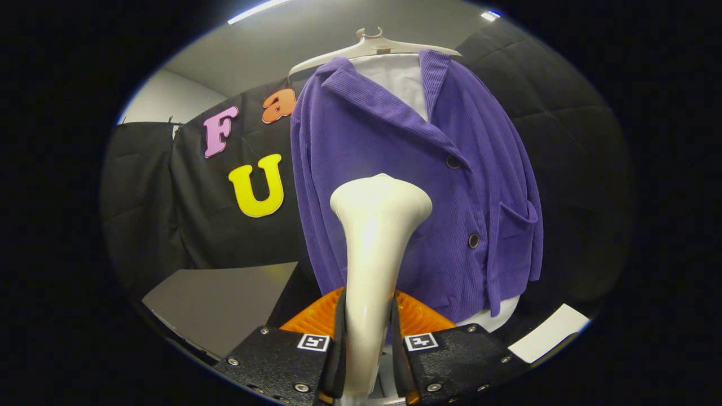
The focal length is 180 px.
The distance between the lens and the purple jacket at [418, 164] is 0.224 metres.
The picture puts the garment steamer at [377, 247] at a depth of 0.121 metres.
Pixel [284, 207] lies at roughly 0.796 metres from the camera.
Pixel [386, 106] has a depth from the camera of 0.204 metres.
